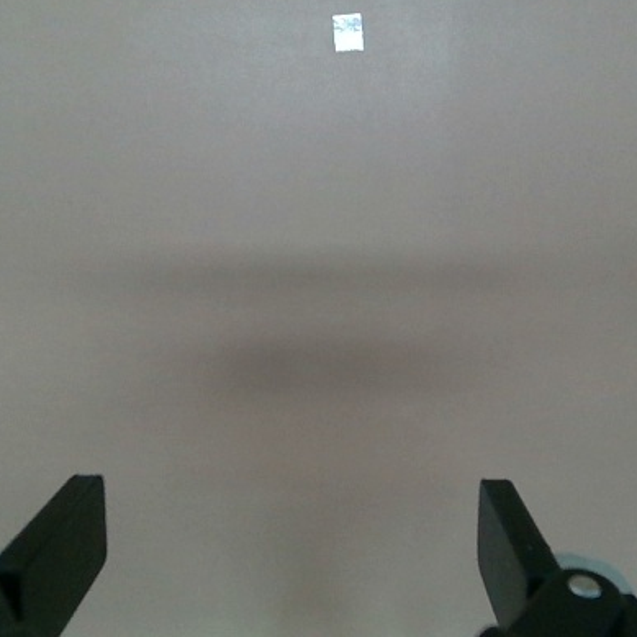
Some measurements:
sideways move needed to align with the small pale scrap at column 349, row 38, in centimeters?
2.3 centimeters to the right

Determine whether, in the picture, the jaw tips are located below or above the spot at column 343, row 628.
above

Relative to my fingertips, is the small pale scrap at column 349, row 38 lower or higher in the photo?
higher

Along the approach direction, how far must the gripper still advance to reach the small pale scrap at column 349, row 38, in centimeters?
about 39.4 centimeters

